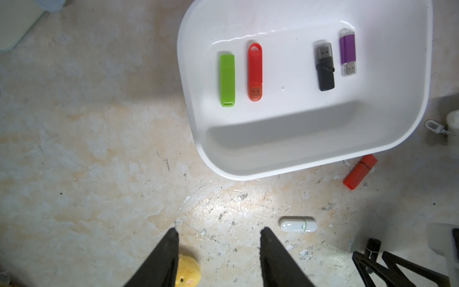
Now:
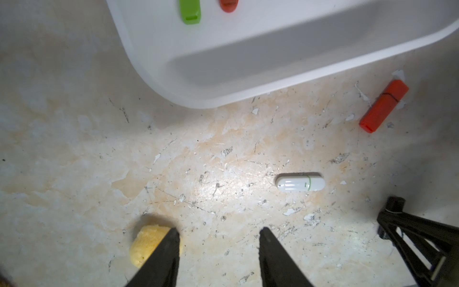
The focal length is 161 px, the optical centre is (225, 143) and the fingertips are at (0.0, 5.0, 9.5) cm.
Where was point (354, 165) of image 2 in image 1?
[339, 212]
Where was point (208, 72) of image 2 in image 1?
[235, 139]
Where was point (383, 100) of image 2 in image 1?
[360, 166]
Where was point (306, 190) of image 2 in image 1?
[302, 231]
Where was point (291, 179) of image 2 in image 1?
[291, 221]
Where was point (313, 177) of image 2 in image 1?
[308, 220]
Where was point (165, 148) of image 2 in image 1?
[195, 191]
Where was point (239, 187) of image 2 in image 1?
[250, 225]
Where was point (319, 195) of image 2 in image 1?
[312, 234]
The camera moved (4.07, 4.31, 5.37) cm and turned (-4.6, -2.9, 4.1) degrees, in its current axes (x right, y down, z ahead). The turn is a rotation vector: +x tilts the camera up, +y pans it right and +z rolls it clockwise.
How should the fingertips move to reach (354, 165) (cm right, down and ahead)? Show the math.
Match in image 1: (339, 212)
Lens distortion: small, but non-square pixels can throw off triangulation
Depth ≈ 19.6 cm
Right of the camera ≈ 15.8 cm
Down from the camera ≈ 2.5 cm
Offset = (right, down, depth) - fingertips = (15.8, 2.5, 19.6) - (0.0, 5.0, 9.5) = (15.8, -2.5, 10.1) cm
Between the fingers? no
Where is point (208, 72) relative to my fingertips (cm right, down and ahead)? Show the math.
Match in image 1: (235, 139)
Lens distortion: small, but non-square pixels can throw off triangulation
Depth ≈ 16.3 cm
Right of the camera ≈ -1.8 cm
Down from the camera ≈ -6.8 cm
Offset = (right, down, depth) - fingertips = (-1.8, -6.8, 16.3) - (0.0, 5.0, 9.5) = (-1.8, -11.8, 6.8) cm
Between the fingers? no
